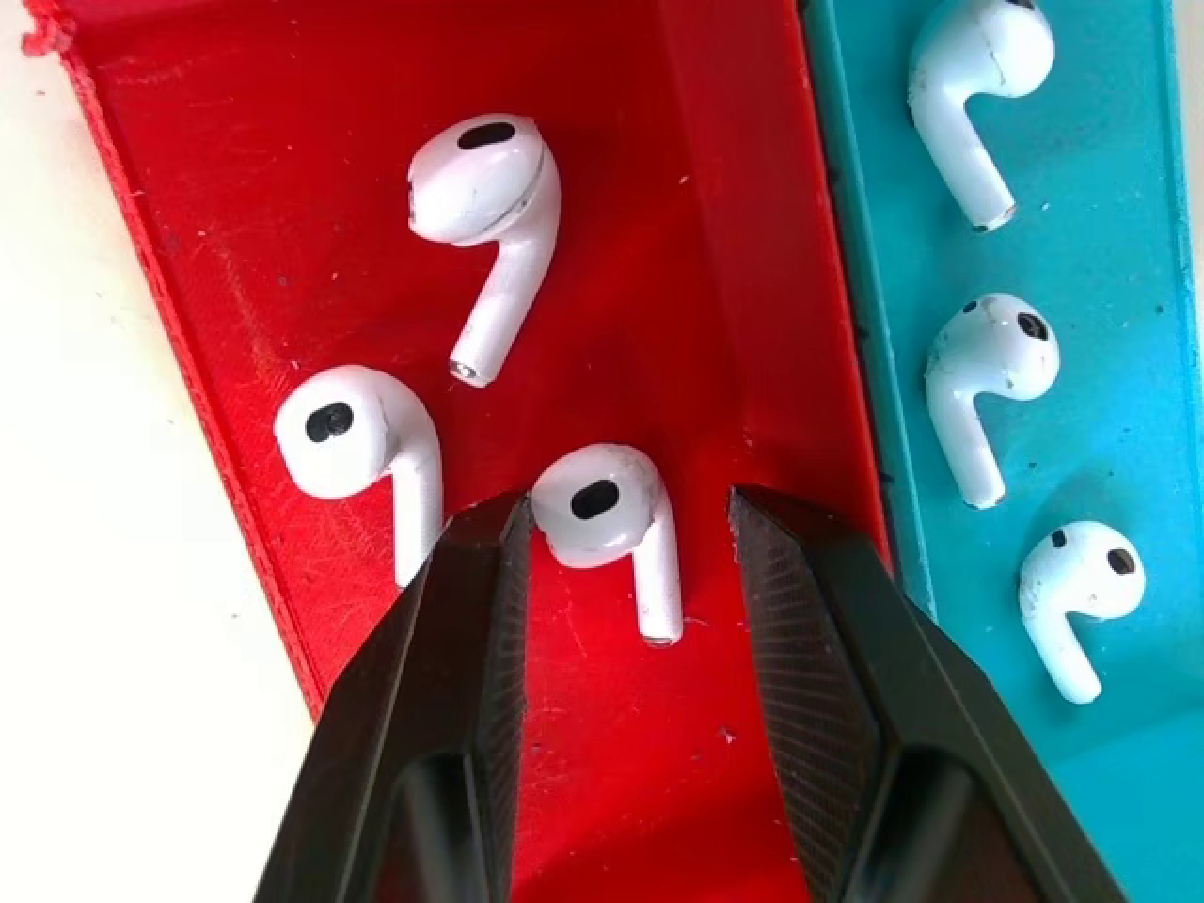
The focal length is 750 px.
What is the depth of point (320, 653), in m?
0.111
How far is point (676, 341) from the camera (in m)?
0.108
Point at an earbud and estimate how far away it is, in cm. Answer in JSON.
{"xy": [482, 177], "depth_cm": 8.6}
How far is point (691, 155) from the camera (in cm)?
10.3
